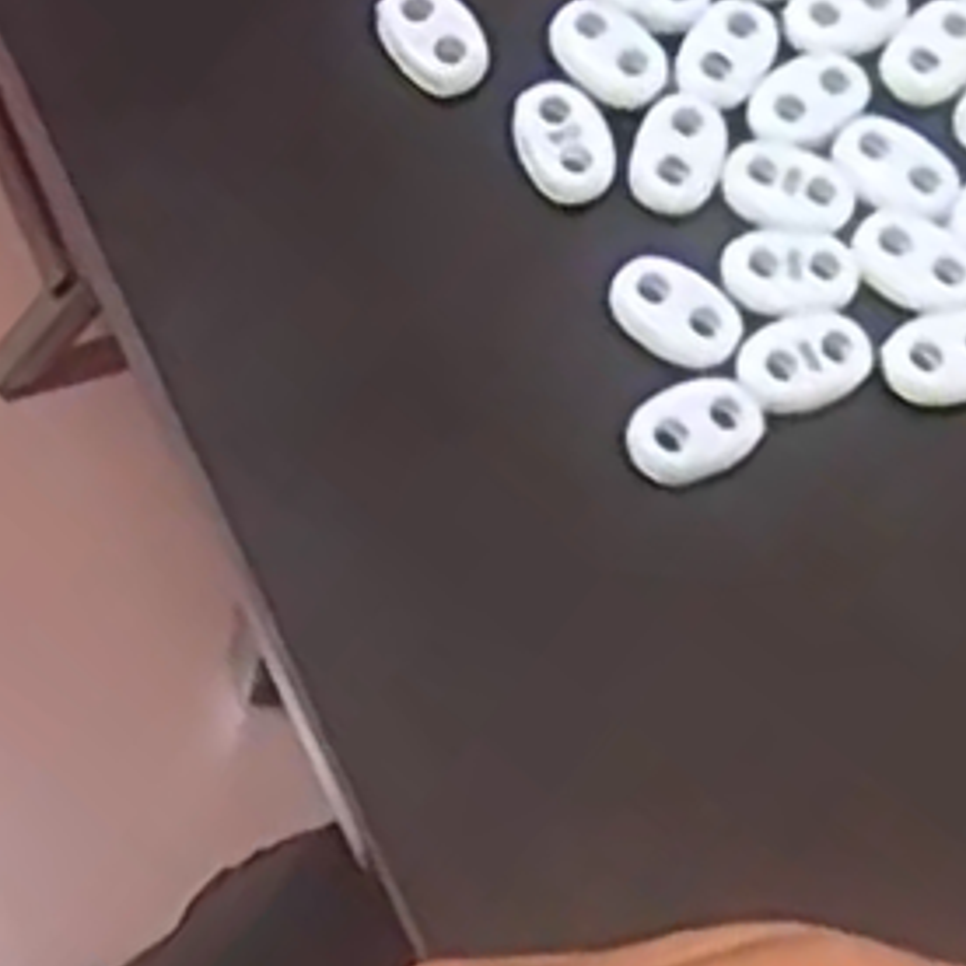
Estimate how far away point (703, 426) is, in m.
0.318
